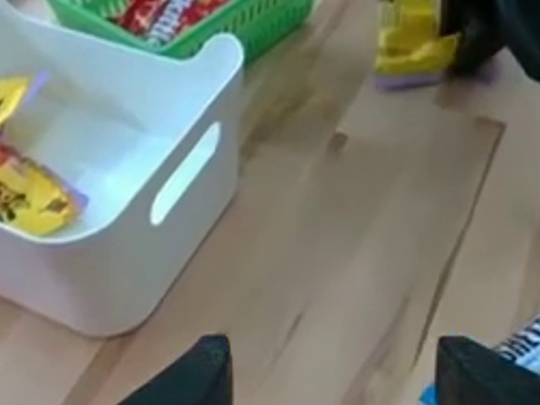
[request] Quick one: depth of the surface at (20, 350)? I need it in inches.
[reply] about 12.3 inches
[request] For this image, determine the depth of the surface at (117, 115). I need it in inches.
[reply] about 15.7 inches
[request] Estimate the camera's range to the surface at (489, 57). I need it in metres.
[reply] about 0.417 metres
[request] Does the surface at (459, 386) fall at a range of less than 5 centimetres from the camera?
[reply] nope
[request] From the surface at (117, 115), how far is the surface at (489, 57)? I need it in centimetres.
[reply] about 22.0 centimetres
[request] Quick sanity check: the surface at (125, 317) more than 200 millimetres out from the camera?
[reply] yep
